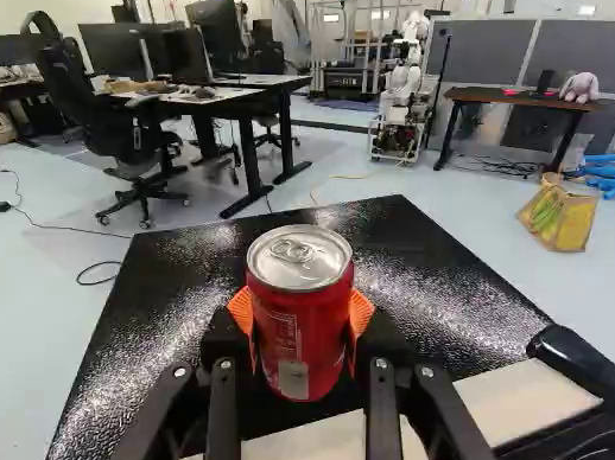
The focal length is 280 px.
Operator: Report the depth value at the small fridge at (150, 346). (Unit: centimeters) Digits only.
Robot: 27.6
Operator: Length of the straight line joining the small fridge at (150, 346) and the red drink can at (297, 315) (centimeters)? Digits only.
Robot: 22.2
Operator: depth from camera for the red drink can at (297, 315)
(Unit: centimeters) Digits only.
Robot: 13.6
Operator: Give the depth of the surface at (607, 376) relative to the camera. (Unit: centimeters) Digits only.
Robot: 22.2
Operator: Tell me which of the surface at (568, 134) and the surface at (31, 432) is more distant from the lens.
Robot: surface at (568, 134)
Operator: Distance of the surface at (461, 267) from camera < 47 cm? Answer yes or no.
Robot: yes
